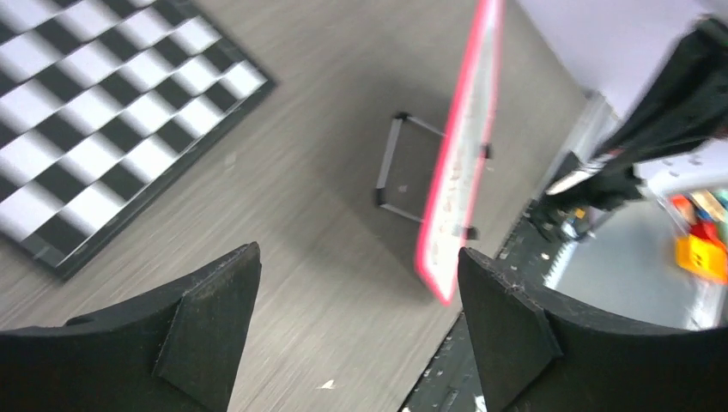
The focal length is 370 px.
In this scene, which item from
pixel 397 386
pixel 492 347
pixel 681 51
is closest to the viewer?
pixel 492 347

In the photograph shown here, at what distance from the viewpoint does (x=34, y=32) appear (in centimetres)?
36.4

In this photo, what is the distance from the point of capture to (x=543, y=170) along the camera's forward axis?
27.26 inches

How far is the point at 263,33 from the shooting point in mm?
491

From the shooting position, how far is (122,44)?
396 mm

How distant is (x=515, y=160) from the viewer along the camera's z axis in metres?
0.664

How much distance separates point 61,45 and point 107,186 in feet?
0.500

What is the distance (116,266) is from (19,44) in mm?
234

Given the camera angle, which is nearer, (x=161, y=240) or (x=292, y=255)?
(x=161, y=240)

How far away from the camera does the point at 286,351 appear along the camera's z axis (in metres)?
0.434

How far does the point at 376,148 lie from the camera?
21.15 inches

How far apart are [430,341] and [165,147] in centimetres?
41.7

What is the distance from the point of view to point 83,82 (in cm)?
37.4

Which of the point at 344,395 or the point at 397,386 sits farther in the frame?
the point at 397,386

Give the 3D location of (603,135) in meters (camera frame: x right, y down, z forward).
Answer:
(0.522, -0.159, 0.800)

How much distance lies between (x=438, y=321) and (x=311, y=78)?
387mm

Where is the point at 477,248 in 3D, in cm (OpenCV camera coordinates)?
(18.2, 6.4, 58.9)

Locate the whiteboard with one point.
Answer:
(459, 171)
